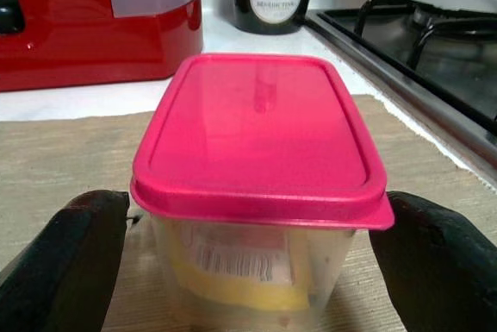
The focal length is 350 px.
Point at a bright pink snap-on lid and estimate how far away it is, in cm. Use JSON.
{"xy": [260, 132], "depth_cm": 9.9}
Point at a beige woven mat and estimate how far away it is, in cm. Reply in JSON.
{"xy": [23, 162], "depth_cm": 18.5}
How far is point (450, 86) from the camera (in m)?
0.243
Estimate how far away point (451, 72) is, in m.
0.265
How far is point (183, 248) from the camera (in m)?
0.092
